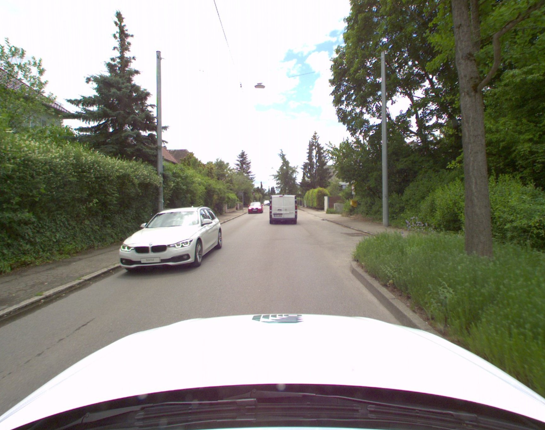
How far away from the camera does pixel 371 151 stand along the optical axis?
2086 cm

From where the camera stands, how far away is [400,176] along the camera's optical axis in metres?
18.4

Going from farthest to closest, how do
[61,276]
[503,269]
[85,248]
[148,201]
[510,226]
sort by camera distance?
[148,201], [85,248], [510,226], [61,276], [503,269]

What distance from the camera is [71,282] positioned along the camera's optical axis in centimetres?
634

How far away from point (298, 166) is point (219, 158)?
20.5 meters

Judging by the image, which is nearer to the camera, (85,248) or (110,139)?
(85,248)

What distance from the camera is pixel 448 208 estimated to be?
439 inches

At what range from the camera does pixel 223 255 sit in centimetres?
882

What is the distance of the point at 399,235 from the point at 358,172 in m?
15.8

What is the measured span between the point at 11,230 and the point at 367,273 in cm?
806

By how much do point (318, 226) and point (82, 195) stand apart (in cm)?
1276

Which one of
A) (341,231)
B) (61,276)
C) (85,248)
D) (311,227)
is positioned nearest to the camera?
(61,276)

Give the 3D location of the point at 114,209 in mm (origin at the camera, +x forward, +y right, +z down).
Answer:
(11451, -5917, -234)

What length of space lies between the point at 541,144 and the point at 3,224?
626 inches

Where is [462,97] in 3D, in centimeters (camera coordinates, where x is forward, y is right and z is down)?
(420, 267, -163)

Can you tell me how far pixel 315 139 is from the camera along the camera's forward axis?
209 ft

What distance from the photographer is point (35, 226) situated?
25.5 ft

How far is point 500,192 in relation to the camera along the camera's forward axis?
30.6 ft

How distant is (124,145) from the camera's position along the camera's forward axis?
15513mm

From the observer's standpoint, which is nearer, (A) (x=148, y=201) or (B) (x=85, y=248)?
(B) (x=85, y=248)

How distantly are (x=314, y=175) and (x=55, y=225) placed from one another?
196 feet

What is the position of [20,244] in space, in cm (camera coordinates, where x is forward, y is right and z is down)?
(745, -609, 70)

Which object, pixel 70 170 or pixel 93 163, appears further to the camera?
pixel 93 163
